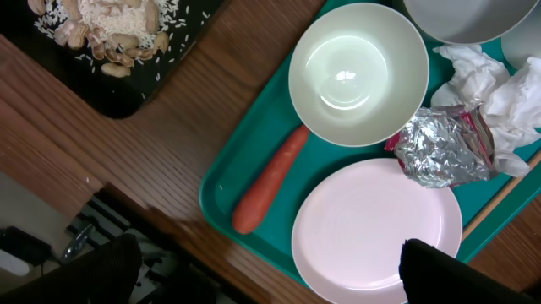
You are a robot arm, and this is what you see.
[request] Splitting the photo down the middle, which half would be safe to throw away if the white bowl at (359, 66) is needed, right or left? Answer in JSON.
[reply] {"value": "left"}
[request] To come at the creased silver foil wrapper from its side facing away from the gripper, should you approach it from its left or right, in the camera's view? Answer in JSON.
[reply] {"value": "right"}
